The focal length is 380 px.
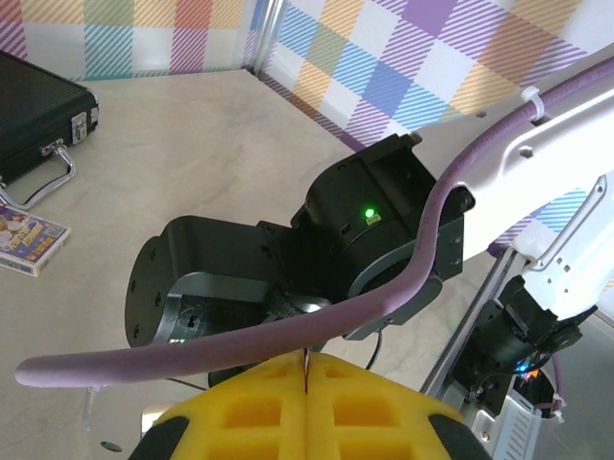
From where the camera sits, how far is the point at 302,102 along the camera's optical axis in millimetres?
965

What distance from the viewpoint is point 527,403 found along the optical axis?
493mm

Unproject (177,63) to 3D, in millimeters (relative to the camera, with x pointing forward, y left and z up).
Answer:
(807, 276, 355)

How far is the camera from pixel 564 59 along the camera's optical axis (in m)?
0.63

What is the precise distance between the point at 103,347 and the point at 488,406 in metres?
0.43

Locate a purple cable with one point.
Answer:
[289, 336]

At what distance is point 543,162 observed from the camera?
19.0cm

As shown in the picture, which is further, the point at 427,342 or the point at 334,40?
the point at 334,40

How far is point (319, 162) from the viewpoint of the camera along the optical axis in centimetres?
73.9

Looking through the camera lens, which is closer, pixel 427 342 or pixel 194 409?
pixel 194 409

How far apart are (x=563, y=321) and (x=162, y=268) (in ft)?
1.44

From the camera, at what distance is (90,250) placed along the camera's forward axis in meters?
0.42

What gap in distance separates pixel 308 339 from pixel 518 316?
45.8 centimetres

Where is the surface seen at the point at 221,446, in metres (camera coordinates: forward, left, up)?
(0.059, 0.013, -0.034)

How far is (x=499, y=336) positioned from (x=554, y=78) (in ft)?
1.22

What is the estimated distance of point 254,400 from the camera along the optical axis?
7.2cm

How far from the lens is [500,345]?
484 millimetres

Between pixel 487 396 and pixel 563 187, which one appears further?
pixel 487 396
